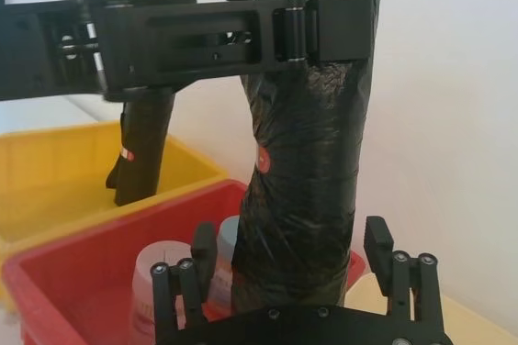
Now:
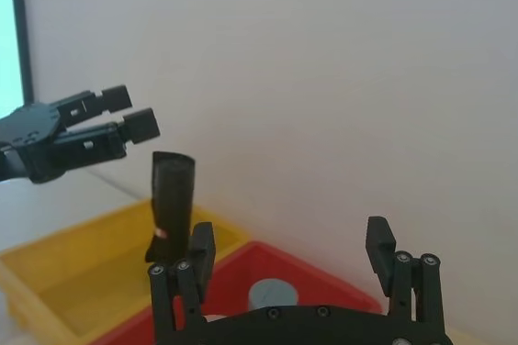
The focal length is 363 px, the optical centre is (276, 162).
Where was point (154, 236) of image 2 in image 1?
[120, 156]
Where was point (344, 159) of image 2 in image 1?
hidden
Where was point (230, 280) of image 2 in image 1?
[199, 215]
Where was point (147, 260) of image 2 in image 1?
[108, 183]
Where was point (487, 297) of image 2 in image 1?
[478, 265]
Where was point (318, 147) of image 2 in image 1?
hidden
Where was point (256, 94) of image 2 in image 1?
hidden
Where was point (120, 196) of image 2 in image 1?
[88, 121]
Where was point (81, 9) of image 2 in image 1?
out of view
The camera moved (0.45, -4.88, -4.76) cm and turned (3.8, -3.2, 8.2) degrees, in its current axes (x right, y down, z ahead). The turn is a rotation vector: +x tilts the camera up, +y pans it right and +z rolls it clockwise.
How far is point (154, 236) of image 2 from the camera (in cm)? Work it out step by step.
Same point in image 1: (120, 156)
Lens distortion: small
Corrected for the turn = (120, 156) rotated by (-3.8, 3.2, -8.2) degrees = (145, 200)
Shift in y = 200 - 236 = -36 px
Pixels from centre = 200 - 162 = 38 px
Depth = (focal length * move down - pixels from centre * move ahead) / shift = (363 * (-4.88) - 38 * (-4.76)) / (-36) = (-1771.44 - (-180.88)) / (-36) = -1590.56 / (-36) = 44.2 cm
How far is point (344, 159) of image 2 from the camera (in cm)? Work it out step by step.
Same point in image 1: hidden, so can't triangulate
Depth: about 41.3 cm
